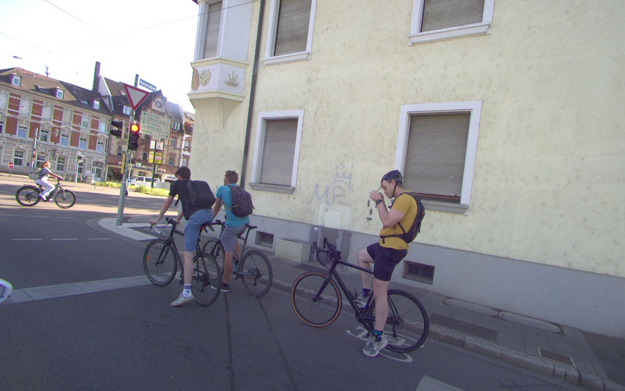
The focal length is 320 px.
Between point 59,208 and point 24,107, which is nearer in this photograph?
point 59,208

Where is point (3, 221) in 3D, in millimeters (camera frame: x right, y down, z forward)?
(-8059, 429, 8333)

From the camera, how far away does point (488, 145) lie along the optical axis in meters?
5.97

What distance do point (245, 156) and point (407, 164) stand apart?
14.6 ft

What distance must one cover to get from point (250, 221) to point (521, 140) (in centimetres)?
493

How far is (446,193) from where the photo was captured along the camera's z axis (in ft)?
21.1

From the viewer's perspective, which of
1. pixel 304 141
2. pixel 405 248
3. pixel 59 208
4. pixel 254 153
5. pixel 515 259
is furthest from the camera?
pixel 59 208

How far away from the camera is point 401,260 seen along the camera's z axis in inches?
139

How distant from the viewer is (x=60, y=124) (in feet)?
159

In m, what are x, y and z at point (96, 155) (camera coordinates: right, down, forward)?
(-35.84, -7.71, 53.01)

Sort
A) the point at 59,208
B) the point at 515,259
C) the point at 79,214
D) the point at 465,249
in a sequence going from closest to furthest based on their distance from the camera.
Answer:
1. the point at 515,259
2. the point at 465,249
3. the point at 79,214
4. the point at 59,208

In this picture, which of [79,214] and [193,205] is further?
[79,214]

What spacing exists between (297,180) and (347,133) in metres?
1.70

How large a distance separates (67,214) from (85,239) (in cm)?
510

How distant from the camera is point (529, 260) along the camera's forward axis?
554cm

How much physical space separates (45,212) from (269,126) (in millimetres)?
8562

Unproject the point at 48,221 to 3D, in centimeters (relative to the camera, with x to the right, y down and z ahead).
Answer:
(-766, 48, 928)

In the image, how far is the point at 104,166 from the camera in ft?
178

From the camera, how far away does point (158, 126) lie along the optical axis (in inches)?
426

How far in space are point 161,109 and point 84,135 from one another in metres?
14.2

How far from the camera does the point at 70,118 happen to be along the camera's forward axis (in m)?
49.7

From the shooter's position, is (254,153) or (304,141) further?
(254,153)

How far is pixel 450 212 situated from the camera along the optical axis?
20.2 feet
